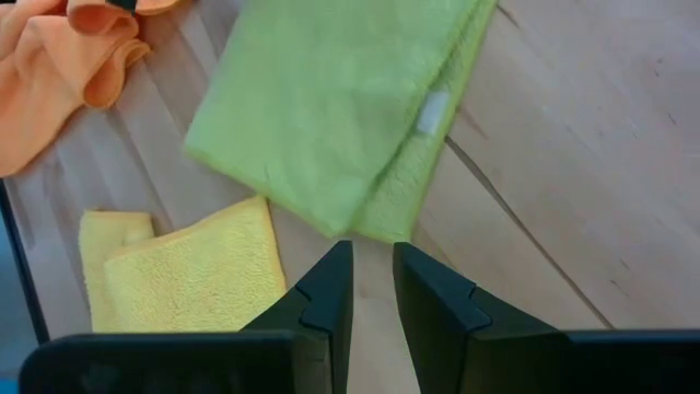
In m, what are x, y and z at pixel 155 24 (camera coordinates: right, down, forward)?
(-0.148, -0.132, 0.270)

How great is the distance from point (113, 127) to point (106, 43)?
6.4 centimetres

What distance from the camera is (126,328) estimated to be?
0.771ft

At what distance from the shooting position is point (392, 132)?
17.6 cm

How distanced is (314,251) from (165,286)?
0.374 ft

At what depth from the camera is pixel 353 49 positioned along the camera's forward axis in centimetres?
18.9

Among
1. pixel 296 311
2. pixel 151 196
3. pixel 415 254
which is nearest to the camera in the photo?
pixel 296 311

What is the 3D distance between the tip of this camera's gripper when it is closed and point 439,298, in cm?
3.8

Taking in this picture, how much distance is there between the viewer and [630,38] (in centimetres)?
13.5

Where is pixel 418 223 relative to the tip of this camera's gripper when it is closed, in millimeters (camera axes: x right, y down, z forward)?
(23, -6, 59)

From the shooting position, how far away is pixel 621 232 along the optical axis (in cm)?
13.3

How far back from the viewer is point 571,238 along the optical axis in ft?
0.459

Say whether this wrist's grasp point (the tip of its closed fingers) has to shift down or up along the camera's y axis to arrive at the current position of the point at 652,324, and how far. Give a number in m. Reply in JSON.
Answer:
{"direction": "down", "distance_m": 0.028}

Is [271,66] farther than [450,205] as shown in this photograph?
Yes

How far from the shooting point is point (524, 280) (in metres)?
0.147

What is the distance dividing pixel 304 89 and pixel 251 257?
0.337 feet

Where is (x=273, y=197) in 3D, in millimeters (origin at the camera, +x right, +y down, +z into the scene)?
(-43, 1, 207)

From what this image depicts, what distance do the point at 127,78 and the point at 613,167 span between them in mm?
326

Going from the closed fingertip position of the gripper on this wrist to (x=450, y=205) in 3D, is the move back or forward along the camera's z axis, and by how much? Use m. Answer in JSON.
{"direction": "forward", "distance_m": 0.053}

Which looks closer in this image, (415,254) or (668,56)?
(415,254)

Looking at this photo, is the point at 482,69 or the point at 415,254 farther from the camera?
the point at 482,69

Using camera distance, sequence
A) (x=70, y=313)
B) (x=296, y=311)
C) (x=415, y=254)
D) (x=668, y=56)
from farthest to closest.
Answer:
(x=70, y=313) → (x=668, y=56) → (x=415, y=254) → (x=296, y=311)

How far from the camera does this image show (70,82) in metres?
0.274

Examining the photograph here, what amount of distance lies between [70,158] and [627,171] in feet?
1.306

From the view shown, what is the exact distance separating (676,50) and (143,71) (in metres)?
0.316

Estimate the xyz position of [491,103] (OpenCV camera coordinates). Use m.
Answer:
(0.064, -0.041, 0.156)

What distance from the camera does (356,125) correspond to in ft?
0.609
